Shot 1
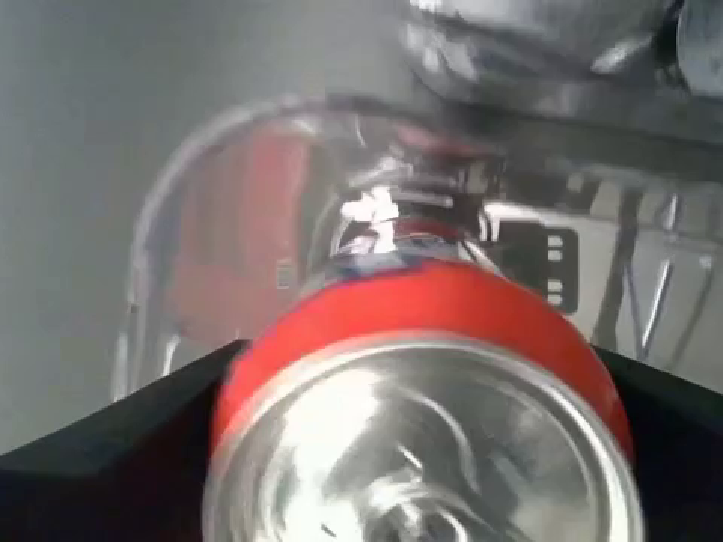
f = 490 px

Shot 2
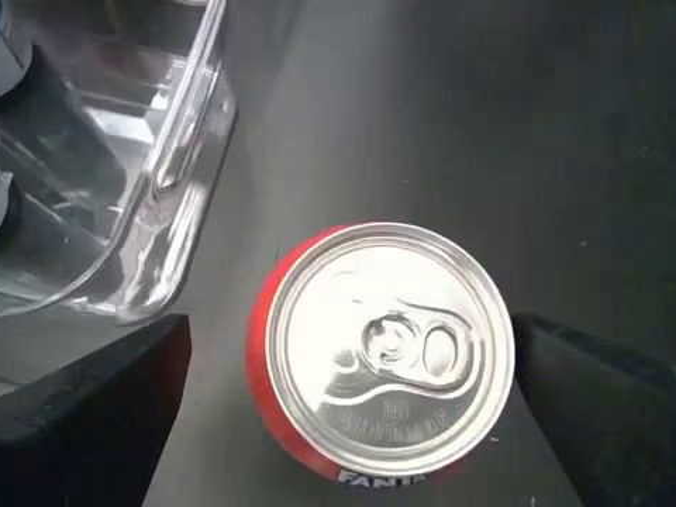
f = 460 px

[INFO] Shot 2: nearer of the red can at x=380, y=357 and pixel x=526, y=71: the red can at x=380, y=357
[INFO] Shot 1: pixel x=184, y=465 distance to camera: 7.2 cm
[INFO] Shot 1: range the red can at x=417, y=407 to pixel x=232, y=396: 2.7 cm
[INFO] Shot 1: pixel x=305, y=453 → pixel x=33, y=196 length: 20.0 cm
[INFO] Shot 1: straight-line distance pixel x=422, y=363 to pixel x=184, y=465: 3.9 cm
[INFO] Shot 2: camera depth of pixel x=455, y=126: 26.4 cm
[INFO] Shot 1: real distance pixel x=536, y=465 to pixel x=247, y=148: 16.1 cm
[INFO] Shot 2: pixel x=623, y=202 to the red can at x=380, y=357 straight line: 22.5 cm
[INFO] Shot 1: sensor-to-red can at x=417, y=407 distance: 6.2 cm
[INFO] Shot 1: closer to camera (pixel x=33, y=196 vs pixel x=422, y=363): pixel x=422, y=363
